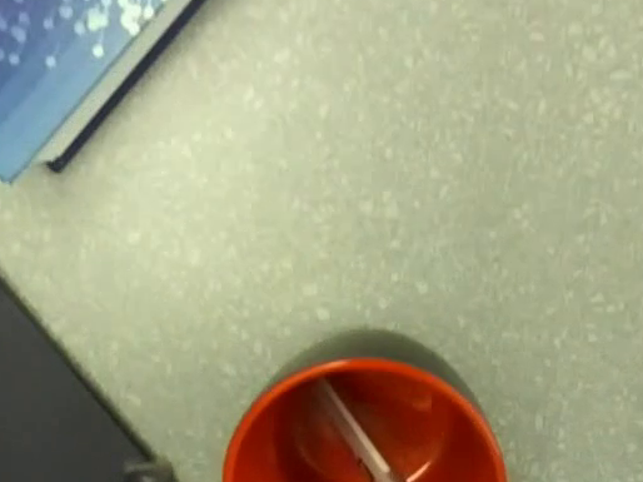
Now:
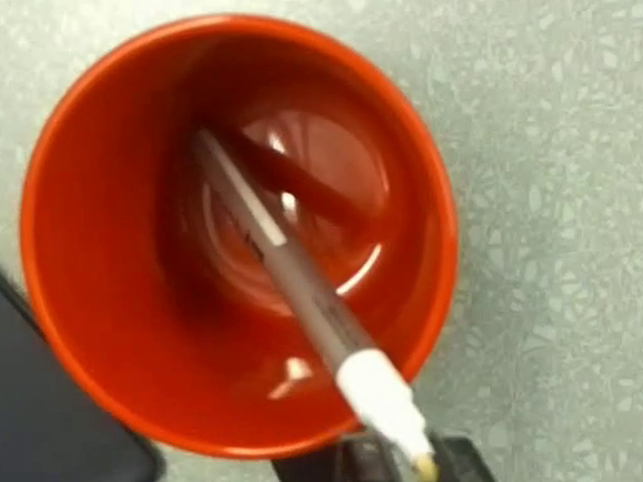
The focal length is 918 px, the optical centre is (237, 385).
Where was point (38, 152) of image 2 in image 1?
[244, 429]
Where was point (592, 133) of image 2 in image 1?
[579, 382]
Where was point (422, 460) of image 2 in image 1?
out of view
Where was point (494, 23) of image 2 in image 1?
[515, 308]
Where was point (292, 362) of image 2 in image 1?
out of view
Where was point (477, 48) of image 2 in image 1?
[503, 323]
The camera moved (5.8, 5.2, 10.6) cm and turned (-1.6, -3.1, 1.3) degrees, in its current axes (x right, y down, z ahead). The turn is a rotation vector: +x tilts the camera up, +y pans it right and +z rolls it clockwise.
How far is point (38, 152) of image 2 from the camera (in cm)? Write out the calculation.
In image 1: (244, 429)
Lens distortion: small
Corrected for the turn = (244, 429) rotated by (1.6, 3.1, -1.3) degrees = (294, 403)
Disparity in x = 294 - 38 = 256 px
Pixels from centre = 294 - 237 = 57 px
Depth = (focal length · move right - pixels from centre · move ahead) / disparity = (918 · 5.8 - 57 · 10.6) / 256 = (5324.4 - 604.2) / 256 = 4720.2 / 256 = 18.4 cm
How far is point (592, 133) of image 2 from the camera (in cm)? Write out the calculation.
In image 1: (579, 382)
Lens distortion: small
Corrected for the turn = (579, 382) rotated by (1.6, 3.1, -1.3) degrees = (637, 347)
Disparity in y = 347 - 133 = 214 px
Pixels from centre = 347 - 385 = -38 px
Depth = (focal length · move down - pixels from centre · move ahead) / disparity = (918 · 5.2 - (-38) · 10.6) / 214 = (4773.6 - (-402.8)) / 214 = 5176.4 / 214 = 24.2 cm
